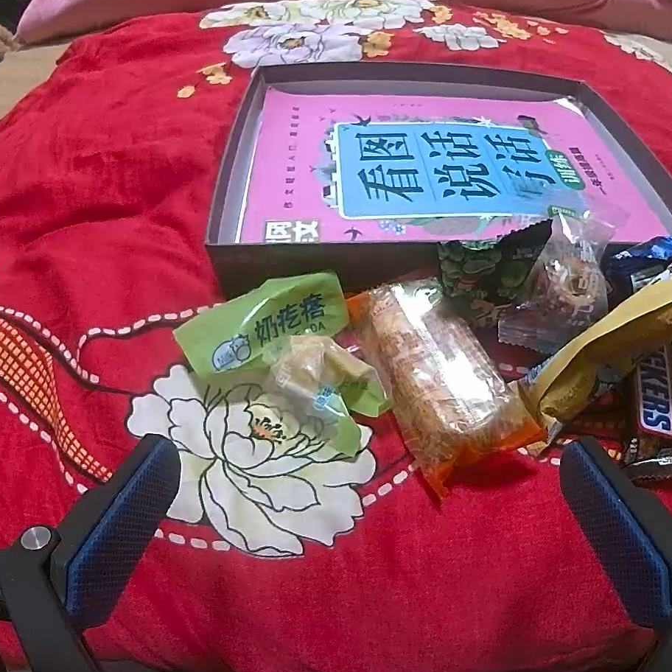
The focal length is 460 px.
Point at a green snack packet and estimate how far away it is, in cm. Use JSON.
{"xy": [229, 337], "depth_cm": 18.3}
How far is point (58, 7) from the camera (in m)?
0.505
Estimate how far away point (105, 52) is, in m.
0.413
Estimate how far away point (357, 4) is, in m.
0.512
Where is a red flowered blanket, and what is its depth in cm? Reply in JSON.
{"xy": [12, 357], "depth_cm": 18.1}
